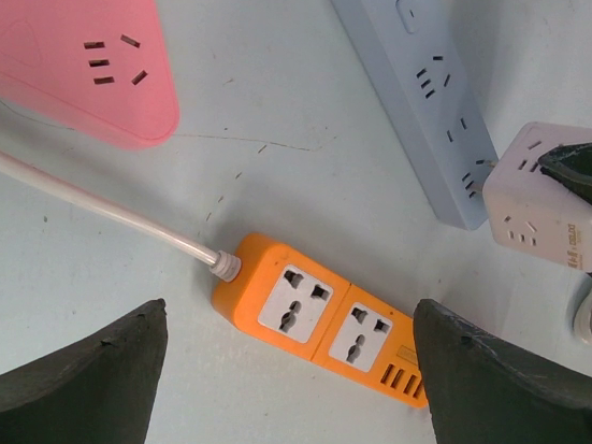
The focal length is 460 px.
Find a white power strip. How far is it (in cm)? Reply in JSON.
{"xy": [548, 225], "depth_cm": 23.4}
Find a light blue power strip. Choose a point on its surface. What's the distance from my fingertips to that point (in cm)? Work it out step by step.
Where the fingertips would meet: at (289, 312), depth ≈ 14.9 cm
Light blue power strip: at (396, 26), depth ≈ 24.0 cm
Forward = object depth − fingertip depth = 24.0 − 14.9 = 9.1 cm
Right of the fingertips ≈ 5.5 cm
Down from the fingertips ≈ -13.7 cm
Total distance = √(forward² + right² + down²) = √(9.1² + 5.5² + (-13.7)²) = 17.3 cm
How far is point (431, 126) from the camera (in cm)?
26.3
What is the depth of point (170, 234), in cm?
21.9
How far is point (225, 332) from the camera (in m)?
0.260
